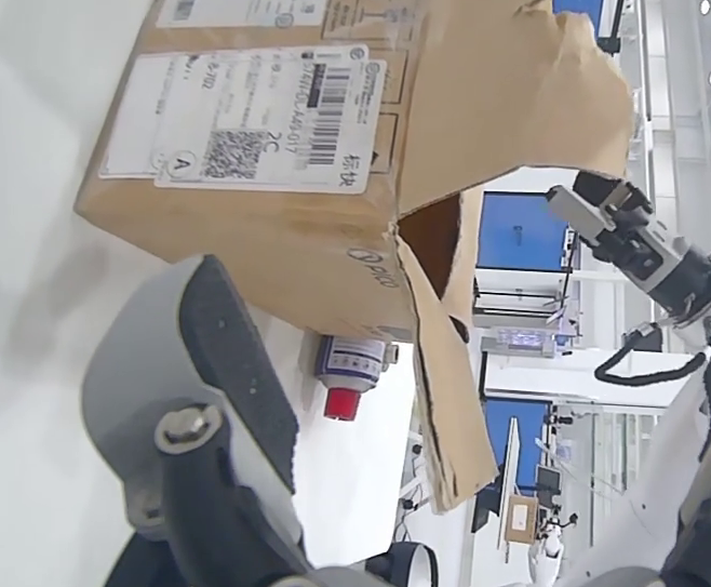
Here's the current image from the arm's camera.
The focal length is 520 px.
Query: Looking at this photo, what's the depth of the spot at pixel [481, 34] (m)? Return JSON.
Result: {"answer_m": 0.209}
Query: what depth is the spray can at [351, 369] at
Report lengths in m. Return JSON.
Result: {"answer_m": 0.532}
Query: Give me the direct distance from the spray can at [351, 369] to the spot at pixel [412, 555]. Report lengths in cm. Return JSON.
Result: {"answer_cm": 259.1}
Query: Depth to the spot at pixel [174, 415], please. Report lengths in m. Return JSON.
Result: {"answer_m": 0.089}
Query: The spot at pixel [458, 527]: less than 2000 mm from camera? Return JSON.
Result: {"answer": false}
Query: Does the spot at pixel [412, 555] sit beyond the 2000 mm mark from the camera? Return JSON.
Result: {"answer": true}
